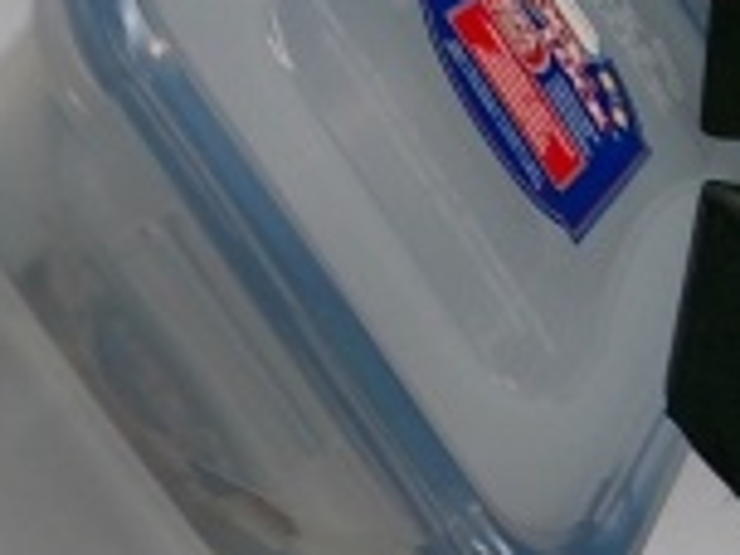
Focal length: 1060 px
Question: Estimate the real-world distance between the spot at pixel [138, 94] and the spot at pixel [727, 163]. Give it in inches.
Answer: 4.3 in

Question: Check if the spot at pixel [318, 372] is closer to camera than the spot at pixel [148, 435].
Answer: yes

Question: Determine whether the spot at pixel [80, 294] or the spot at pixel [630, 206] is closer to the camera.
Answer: the spot at pixel [80, 294]

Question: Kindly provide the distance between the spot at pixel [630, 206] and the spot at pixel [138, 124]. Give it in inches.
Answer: 3.0 in

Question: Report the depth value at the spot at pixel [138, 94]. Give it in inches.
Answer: 4.0 in

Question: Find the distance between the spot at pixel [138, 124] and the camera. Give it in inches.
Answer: 4.0 in

